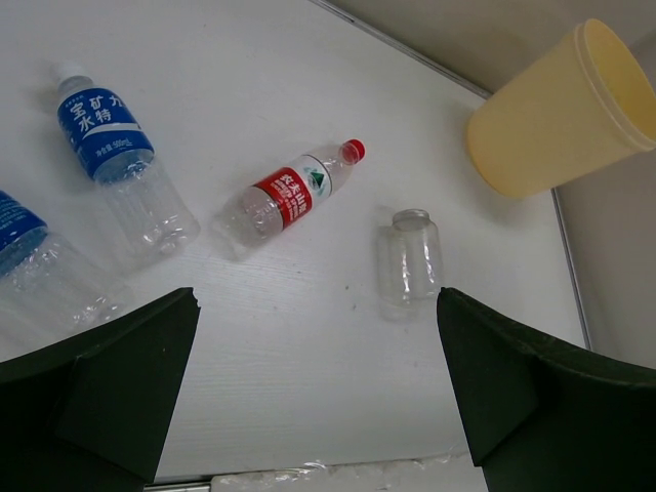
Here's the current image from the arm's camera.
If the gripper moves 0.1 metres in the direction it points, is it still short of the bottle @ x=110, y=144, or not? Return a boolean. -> True
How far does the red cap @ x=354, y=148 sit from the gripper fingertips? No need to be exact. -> 43 centimetres
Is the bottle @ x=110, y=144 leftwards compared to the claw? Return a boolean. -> True
